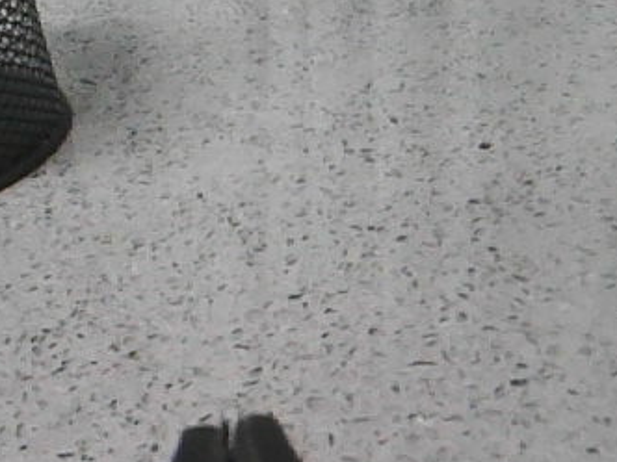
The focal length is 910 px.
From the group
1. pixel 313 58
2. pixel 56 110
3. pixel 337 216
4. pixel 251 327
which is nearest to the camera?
pixel 251 327

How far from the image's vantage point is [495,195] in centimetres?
22.3

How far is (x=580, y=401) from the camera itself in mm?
171

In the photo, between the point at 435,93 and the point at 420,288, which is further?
the point at 435,93

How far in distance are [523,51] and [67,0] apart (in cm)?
17.1

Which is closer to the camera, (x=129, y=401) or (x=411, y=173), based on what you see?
(x=129, y=401)

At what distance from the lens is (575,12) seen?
29.8 centimetres

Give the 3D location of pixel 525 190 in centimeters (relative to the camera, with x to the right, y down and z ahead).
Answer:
(5.2, -1.0, 22.4)

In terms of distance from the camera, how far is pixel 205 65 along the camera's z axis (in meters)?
0.291

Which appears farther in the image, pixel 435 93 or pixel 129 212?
pixel 435 93

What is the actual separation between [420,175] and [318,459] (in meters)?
0.092

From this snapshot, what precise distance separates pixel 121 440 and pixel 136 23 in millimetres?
191

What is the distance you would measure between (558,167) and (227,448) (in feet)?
0.493

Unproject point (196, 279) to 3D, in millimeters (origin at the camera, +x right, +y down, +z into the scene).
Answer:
(-26, 11, 206)

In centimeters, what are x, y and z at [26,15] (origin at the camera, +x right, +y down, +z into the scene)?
(-7.7, -5.9, 24.4)

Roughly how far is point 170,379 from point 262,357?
1.9cm

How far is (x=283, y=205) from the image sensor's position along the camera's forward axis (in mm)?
227

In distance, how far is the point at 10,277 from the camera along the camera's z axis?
0.694ft

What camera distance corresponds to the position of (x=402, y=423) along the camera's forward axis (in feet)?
0.553

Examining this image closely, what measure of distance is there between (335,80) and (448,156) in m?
0.053

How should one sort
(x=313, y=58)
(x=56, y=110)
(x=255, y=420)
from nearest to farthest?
(x=255, y=420) → (x=56, y=110) → (x=313, y=58)

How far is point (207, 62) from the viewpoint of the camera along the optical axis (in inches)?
11.53

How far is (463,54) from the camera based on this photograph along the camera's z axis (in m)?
0.282
